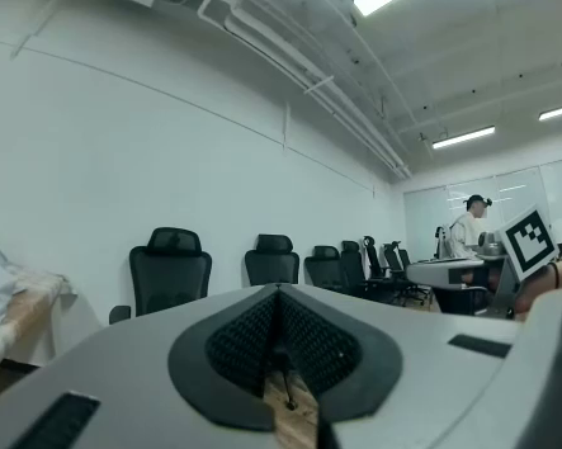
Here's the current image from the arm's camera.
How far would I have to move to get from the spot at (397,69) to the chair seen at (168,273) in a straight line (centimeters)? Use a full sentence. The spot at (397,69) and the chair seen at (168,273) are 389 centimeters apart.
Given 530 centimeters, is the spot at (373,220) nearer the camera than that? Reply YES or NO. YES.
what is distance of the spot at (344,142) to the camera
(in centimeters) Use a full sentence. The spot at (344,142) appears at a camera distance of 292 centimeters.
